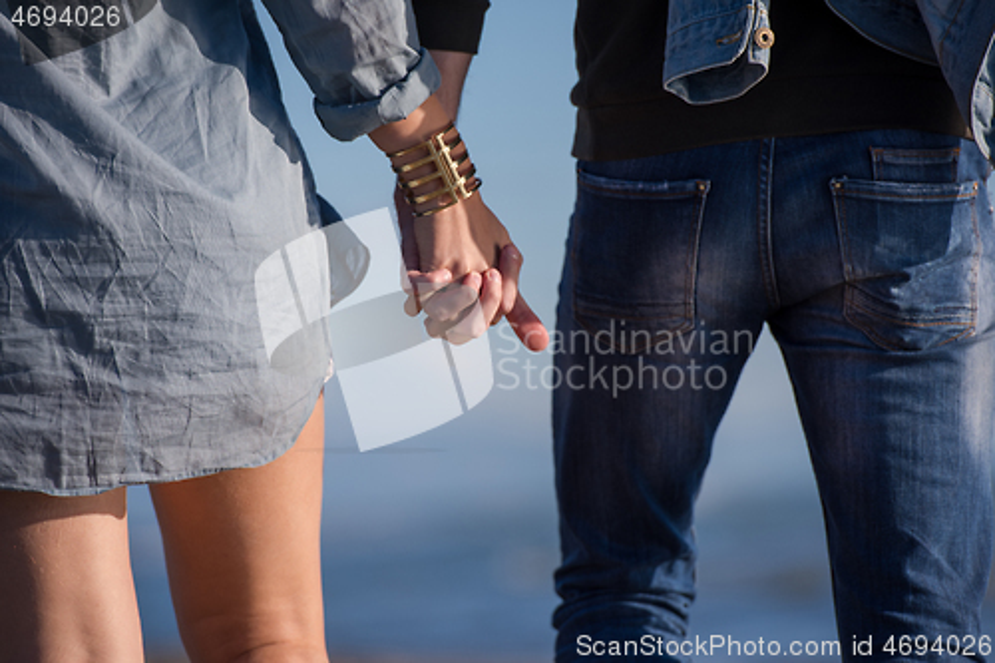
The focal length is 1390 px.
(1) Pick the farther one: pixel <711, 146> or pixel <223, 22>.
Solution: pixel <711, 146>
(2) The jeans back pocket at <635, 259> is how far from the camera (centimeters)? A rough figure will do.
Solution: 119
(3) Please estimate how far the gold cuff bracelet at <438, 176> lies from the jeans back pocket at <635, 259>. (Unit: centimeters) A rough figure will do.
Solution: 20
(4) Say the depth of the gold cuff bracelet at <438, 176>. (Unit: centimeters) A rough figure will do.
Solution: 111
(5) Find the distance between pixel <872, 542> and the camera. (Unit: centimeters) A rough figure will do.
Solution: 116
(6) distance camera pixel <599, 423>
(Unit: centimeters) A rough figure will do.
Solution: 126
